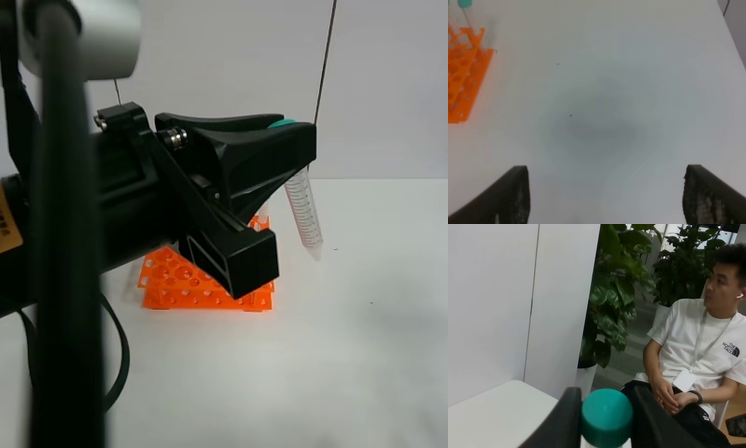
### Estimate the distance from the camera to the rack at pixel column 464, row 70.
17.8 inches.

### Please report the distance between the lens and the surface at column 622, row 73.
20.5 inches.

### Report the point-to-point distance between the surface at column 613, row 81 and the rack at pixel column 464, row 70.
9.7 inches.

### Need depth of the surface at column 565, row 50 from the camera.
22.0 inches.

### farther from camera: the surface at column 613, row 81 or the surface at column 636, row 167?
The surface at column 613, row 81.

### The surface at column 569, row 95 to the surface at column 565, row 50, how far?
4.7 inches.

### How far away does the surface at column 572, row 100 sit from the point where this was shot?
19.0 inches.

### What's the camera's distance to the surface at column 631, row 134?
17.3 inches.

